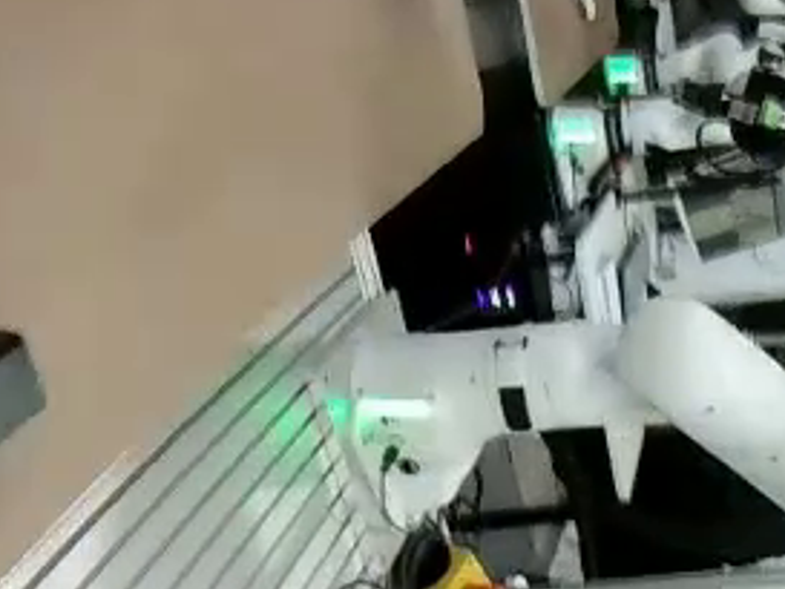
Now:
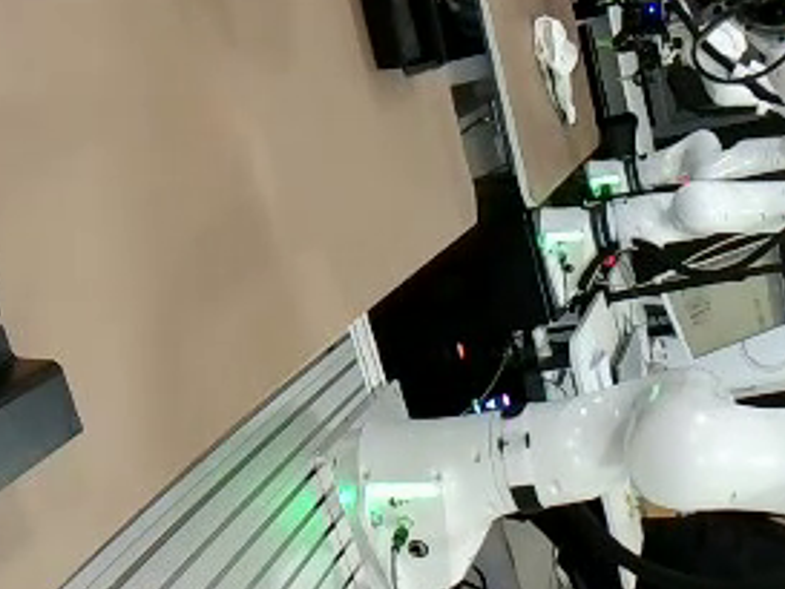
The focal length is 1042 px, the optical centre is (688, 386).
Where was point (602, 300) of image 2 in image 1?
[612, 202]
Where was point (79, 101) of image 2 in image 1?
[56, 35]
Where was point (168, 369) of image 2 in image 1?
[146, 313]
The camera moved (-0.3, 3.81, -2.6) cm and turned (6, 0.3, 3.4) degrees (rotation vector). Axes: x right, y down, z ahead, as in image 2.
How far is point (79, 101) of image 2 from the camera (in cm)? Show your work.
In image 1: (56, 35)
Lens distortion: too large to triangulate
Depth ≈ 44.1 cm
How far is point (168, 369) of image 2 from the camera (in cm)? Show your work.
In image 1: (146, 313)
Lens distortion: too large to triangulate
Depth ≈ 50.0 cm
